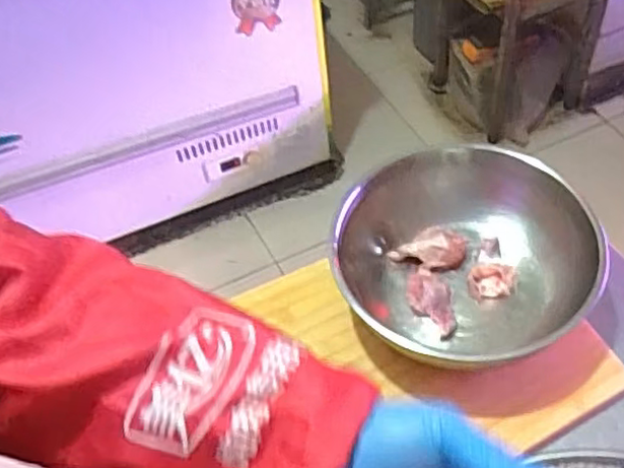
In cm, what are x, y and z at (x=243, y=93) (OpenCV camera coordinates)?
(-14.3, -32.8, 164.6)

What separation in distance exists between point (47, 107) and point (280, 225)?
0.641m

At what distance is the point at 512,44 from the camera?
180.4 cm

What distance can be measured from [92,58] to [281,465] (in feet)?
4.262

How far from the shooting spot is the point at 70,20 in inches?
56.34

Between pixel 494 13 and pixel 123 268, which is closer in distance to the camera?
pixel 123 268

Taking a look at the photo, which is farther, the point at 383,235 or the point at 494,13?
the point at 494,13

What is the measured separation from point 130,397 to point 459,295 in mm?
452

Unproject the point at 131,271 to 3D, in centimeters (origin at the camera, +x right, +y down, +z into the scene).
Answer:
(-9.4, 2.1, 40.0)

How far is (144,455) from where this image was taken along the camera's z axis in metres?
0.354

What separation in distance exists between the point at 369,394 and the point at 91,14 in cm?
126.1

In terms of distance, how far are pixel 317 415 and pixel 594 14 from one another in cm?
192.0

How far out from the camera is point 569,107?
2091mm

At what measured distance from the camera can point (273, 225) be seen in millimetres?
1926

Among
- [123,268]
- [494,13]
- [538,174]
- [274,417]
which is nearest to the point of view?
[274,417]

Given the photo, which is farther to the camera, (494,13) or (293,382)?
(494,13)

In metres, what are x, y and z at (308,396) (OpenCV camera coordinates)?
(0.001, 0.084, 0.348)

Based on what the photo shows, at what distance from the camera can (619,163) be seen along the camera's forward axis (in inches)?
77.71

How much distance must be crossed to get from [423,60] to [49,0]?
45.48 inches

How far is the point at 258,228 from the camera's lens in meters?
1.926

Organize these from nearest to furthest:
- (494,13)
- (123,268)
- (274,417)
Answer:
(274,417) < (123,268) < (494,13)

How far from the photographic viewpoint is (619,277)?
0.730 meters

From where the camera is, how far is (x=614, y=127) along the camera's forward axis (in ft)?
6.741
